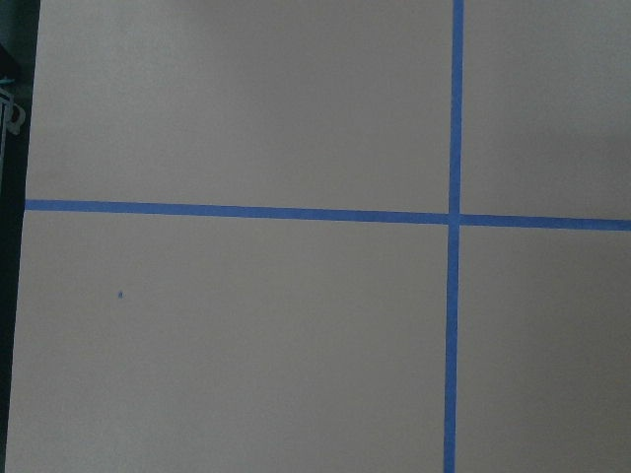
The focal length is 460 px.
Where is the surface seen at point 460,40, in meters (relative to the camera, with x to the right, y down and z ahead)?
(0.135, -0.184, 0.426)

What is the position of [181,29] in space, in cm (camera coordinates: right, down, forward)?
(-12.8, -20.0, 43.7)

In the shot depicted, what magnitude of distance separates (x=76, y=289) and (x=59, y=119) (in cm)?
16.2

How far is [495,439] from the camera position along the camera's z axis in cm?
40.2

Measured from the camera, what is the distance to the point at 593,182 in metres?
0.413

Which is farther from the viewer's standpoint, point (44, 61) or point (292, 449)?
point (44, 61)

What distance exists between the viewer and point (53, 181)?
43.0cm

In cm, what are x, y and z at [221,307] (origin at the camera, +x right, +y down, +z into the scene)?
(-8.6, 6.3, 41.8)

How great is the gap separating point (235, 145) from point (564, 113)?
304 mm

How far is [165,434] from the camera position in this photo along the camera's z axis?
16.26 inches

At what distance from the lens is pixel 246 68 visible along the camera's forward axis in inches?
17.00

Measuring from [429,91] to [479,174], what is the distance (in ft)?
0.296

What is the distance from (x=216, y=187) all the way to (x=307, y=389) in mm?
202

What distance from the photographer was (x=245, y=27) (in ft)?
1.424

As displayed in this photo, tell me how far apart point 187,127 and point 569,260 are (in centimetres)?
36.9

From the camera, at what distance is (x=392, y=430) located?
1.332 ft

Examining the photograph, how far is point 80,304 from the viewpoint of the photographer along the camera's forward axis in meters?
0.423

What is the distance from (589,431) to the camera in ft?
1.312

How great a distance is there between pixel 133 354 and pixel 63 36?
311 millimetres
